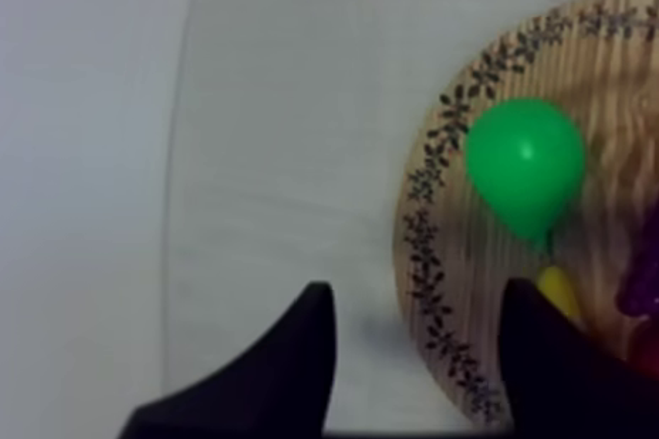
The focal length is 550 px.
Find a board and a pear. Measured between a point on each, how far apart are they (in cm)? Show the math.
Board: at (627, 81), depth ≈ 33.3 cm
Pear: at (527, 165), depth ≈ 30.5 cm
Gap across the image ≈ 9.5 cm
Depth gap = 33.3 - 30.5 = 2.8 cm
Straight-line distance = √(gap across the image² + depth gap²) = √(9.5² + 2.8²) = 9.9 cm
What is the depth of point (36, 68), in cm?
32.6
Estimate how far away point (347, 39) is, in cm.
41.0
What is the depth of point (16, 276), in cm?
33.5
